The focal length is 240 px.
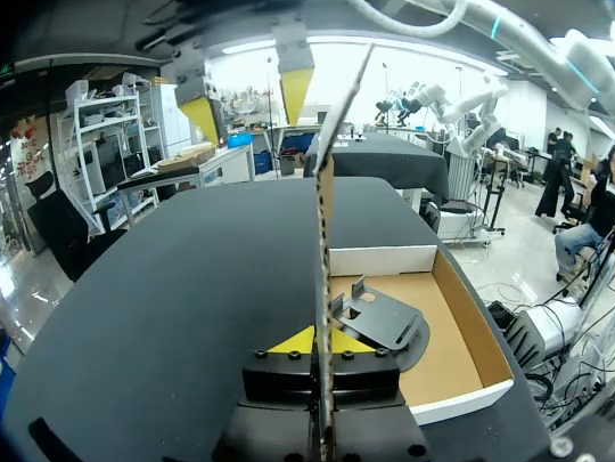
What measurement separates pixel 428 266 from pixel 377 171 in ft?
3.008

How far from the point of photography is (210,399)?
16.0cm

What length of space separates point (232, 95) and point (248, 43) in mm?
1121

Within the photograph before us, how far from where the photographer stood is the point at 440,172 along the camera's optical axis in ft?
3.592

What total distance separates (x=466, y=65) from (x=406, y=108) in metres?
4.239

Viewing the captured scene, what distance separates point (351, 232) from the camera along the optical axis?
1.325 feet

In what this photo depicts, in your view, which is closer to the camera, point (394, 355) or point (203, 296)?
point (394, 355)

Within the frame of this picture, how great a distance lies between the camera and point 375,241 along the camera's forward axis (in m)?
0.374

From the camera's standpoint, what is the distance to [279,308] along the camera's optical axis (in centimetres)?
26.0

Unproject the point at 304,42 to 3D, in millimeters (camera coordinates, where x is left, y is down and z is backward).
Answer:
(4, -114, -112)

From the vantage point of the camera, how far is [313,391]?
0.068 metres

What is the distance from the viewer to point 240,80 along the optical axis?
3951 mm

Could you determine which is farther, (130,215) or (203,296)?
(130,215)

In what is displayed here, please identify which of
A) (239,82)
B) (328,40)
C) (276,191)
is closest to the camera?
(276,191)

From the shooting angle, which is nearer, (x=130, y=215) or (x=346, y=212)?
(x=346, y=212)

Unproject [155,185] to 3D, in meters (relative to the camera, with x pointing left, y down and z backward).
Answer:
(0.968, -0.301, -1.287)

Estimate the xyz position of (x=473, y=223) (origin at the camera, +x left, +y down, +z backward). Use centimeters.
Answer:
(-123.0, -7.6, -148.2)

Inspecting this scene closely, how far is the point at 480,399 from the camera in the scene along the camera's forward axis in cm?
11.1

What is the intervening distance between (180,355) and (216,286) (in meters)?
0.113

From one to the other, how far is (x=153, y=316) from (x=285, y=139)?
423.3 cm

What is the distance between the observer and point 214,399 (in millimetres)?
160

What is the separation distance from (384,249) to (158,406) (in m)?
0.309

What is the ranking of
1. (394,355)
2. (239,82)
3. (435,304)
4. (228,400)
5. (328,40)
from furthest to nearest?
(239,82), (328,40), (435,304), (394,355), (228,400)
